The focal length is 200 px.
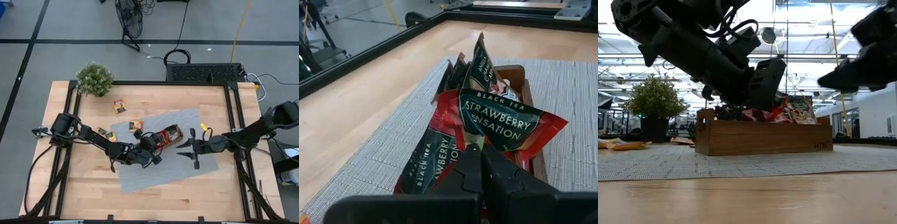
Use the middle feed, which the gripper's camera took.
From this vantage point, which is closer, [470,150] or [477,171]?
[477,171]

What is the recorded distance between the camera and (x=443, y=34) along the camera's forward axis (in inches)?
19.18

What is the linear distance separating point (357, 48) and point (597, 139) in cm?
348.4

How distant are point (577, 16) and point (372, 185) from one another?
445 millimetres

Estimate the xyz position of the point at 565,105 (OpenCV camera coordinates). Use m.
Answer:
(0.140, -0.008, 0.232)

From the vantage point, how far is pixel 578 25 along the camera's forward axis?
0.367 m

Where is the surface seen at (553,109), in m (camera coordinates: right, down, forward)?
(0.124, -0.003, 0.232)

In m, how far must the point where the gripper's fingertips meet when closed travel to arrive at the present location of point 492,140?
0.012

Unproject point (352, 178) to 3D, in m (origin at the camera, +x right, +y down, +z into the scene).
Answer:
(-0.098, 0.068, 0.211)

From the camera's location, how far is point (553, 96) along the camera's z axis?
248mm

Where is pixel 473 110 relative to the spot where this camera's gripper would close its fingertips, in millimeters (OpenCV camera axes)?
(-1, -21, 11)

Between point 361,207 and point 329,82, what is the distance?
418mm

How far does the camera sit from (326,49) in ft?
10.252

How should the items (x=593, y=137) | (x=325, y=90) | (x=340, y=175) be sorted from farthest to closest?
(x=325, y=90), (x=340, y=175), (x=593, y=137)

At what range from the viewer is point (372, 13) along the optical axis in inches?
186.64

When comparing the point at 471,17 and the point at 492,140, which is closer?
the point at 492,140

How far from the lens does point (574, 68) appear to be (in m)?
0.286

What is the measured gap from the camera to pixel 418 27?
511 mm

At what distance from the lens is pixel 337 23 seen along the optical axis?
14.778 feet

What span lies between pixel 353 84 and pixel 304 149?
148 millimetres

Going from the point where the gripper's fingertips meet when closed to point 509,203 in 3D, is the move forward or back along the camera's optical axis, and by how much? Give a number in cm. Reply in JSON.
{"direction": "back", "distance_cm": 5.0}

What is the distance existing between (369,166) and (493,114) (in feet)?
0.529

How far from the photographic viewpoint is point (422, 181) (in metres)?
0.113

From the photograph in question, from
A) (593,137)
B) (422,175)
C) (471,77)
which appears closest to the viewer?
(422,175)

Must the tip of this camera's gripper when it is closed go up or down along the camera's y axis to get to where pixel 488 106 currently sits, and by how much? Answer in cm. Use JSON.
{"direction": "up", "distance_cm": 2.4}

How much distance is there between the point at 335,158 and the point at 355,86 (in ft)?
0.530

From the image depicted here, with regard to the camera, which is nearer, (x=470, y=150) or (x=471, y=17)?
(x=470, y=150)
